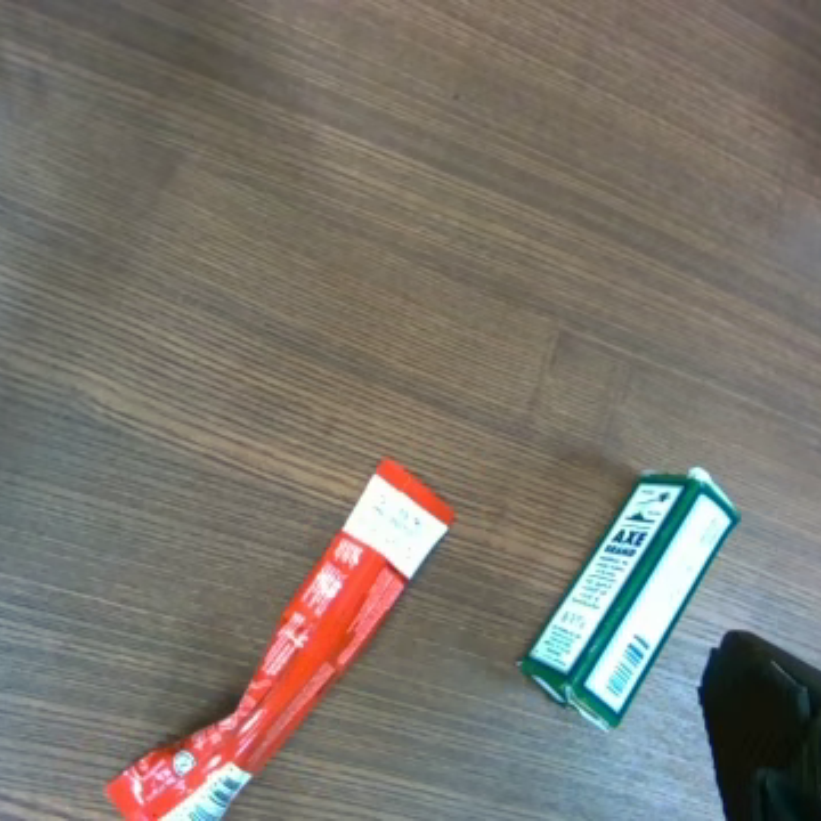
How far sideways must you move the gripper to be aligned with the narrow green box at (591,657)? A rough figure will do.
Right by 0.09 metres.
how much do we translate the arm in the plane at right angles to the fingers to target the red packet
A rough figure will do.
Left by 0.05 metres / down by 0.14 metres.
0.27 metres forward along the gripper axis — would that still leave it short of the narrow green box?
No.
What is the projected distance from the fingertips to the red packet along the approach direction? A rough figure will do.
0.09 metres.
